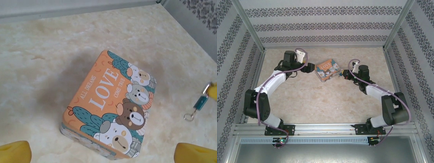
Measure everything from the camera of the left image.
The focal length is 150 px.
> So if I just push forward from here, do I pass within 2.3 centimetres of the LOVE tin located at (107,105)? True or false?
false
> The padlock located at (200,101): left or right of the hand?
right
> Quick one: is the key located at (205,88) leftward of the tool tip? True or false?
false
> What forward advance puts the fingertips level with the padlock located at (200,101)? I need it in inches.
6.1 inches
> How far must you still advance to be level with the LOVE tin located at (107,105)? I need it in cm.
14.8 centimetres
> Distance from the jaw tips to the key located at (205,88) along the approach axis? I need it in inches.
6.4 inches
